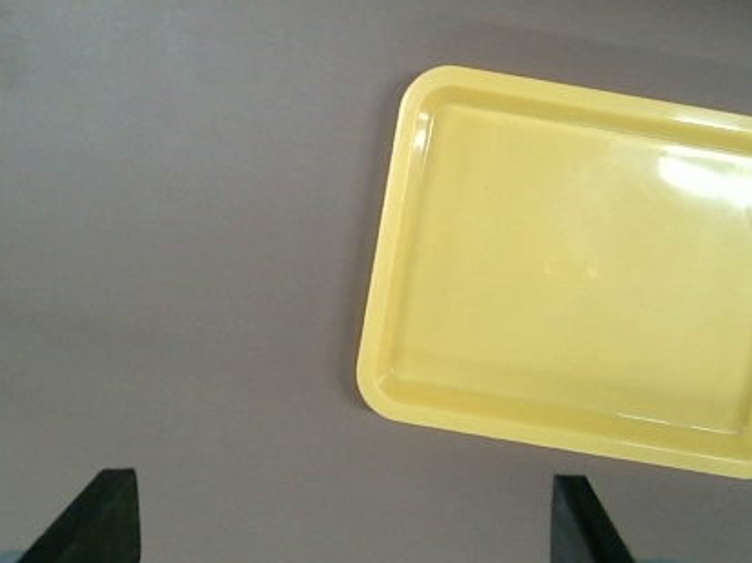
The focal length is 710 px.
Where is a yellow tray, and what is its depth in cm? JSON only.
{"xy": [605, 265], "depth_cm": 54.0}
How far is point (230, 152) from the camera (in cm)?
54.0
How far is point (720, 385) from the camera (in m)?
0.545
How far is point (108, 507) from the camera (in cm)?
13.4
